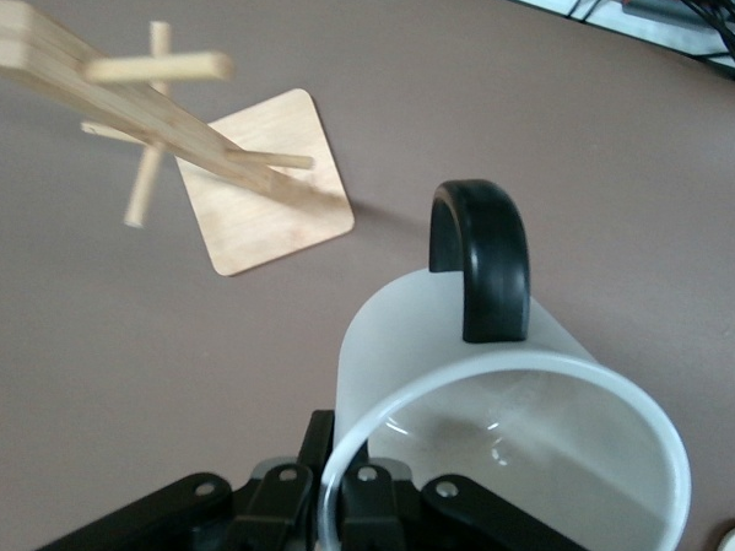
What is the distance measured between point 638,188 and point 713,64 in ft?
0.47

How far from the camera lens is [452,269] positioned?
0.525 feet

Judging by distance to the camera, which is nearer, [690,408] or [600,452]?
[600,452]

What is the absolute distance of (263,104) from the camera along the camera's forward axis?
1.665 ft

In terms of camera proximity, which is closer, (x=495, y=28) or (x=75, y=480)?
(x=495, y=28)

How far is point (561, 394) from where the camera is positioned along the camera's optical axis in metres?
0.17

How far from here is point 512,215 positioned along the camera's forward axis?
11.5 centimetres

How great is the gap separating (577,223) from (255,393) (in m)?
0.39

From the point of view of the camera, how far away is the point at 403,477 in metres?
0.13

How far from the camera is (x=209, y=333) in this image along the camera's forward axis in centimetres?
52.6

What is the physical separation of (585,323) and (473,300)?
433mm

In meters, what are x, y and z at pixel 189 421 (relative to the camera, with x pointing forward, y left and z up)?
(0.530, 0.199, -0.163)

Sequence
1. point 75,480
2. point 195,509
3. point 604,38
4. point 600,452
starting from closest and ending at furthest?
point 195,509 → point 600,452 → point 604,38 → point 75,480

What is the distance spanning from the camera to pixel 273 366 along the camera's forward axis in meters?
0.52

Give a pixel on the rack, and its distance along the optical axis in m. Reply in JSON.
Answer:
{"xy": [206, 146], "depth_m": 0.337}

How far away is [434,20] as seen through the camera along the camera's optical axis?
499 millimetres

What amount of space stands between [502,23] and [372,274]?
29.5cm

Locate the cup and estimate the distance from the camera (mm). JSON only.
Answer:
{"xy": [512, 455], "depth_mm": 178}

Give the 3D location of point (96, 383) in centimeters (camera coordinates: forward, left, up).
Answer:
(53.9, 30.9, -12.3)
